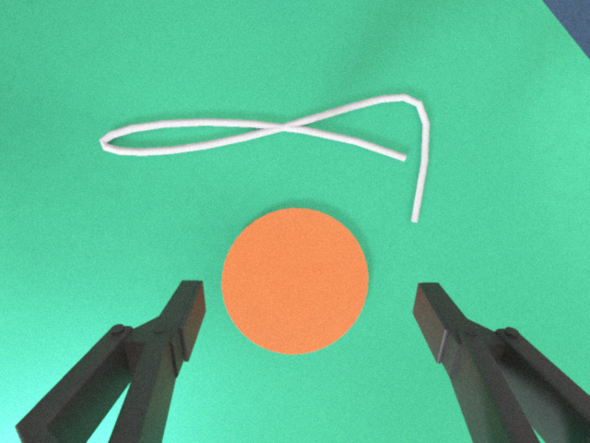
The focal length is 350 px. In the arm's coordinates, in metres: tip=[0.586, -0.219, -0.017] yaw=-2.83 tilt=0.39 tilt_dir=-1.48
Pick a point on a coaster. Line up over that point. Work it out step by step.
Coaster: at (294, 281)
Where the gripper would land: (294, 269)
Gap right in the image ≈ -0.001 m
Gap up in the image ≈ -0.008 m
Image right, in the arm's axes = (cos(yaw), sin(yaw)) = (cos(-2.83), sin(-2.83)) = (-0.952, -0.307)
Image up, in the arm's axes = (-sin(yaw), cos(yaw)) = (0.307, -0.952)
Move = gap right * image right + gap up * image up = -0.001 * (-0.952, -0.307) + (-0.008) * (0.307, -0.952) = (-0.002, 0.008) m
Goal = tip + move = (0.586, -0.219) + (-0.002, 0.008) = (0.584, -0.211) m
Length of the move = sqrt((-0.002)^2 + 0.008^2) = 0.008 m
Lined up before moving (within 0.02 m)? 0.008 < 0.02, so yes
